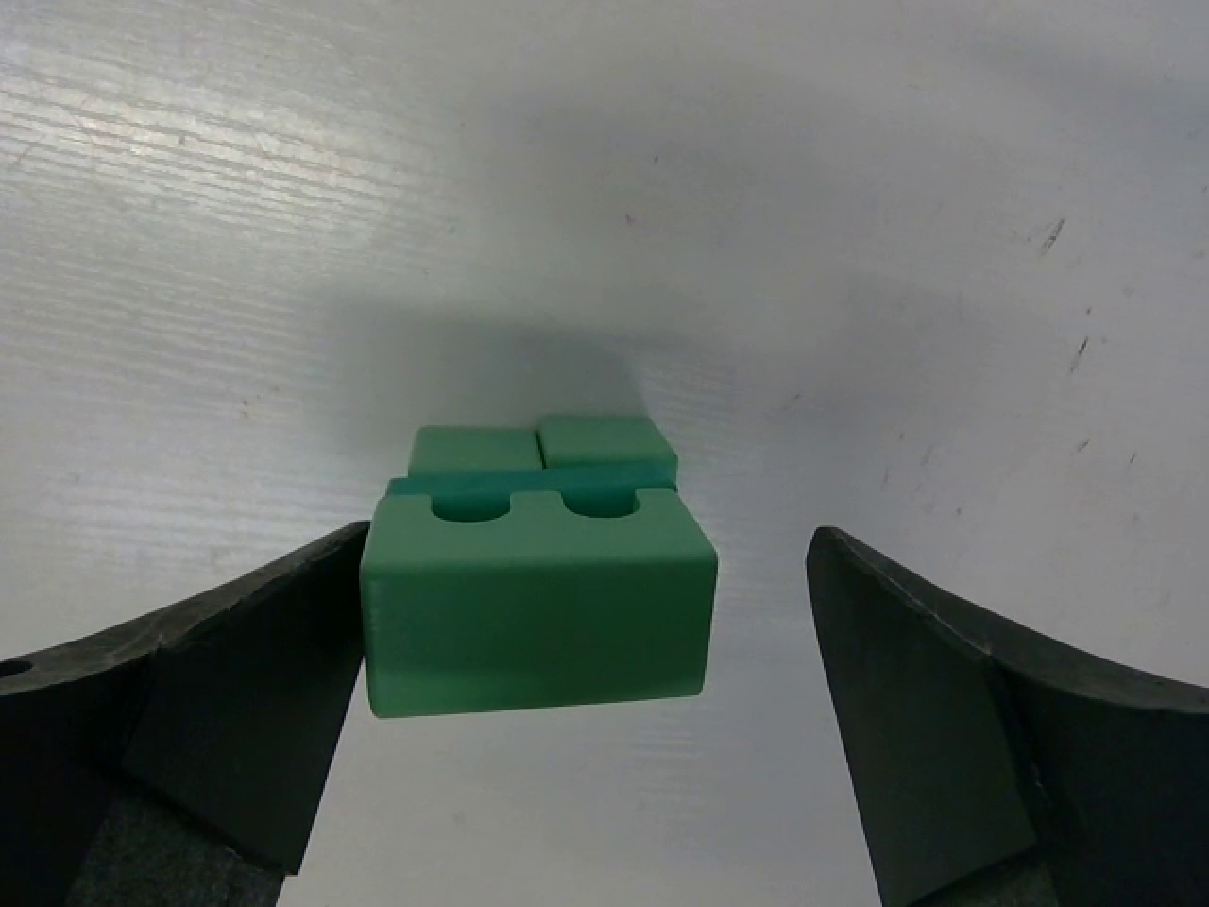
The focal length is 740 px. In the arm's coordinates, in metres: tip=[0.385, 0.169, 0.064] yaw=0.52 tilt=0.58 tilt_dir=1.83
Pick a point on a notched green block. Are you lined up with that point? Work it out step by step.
Notched green block: pixel (539, 605)
Spot straight below the gripper: (592, 543)
Offset right in the picture ≈ -0.012 m
Offset up in the picture ≈ 0.001 m
Picture right, in the arm's axes = (cos(yaw), sin(yaw)) = (cos(0.52), sin(0.52)) = (0.868, 0.497)
Picture up, in the arm's axes = (-sin(yaw), cos(yaw)) = (-0.497, 0.868)
Move = offset right * picture right + offset up * picture up = -0.012 * (0.868, 0.497) + 0.001 * (-0.497, 0.868) = (-0.011, -0.005) m
Target = tip + move = (0.385, 0.169) + (-0.011, -0.005) = (0.374, 0.164) m
Length of the move = sqrt((-0.011)^2 + (-0.005)^2) = 0.012 m
Lined up (within 0.02 m)? 0.012 < 0.02, so yes
